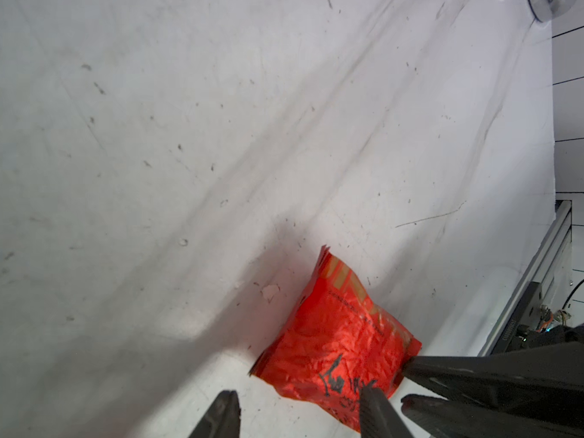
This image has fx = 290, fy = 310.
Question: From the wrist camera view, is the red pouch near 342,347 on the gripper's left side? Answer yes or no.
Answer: No.

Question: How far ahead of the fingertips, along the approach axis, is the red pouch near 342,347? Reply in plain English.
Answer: Along the gripper's pointing direction, the red pouch near 342,347 lies ahead of the fingertips by 0.027 metres.

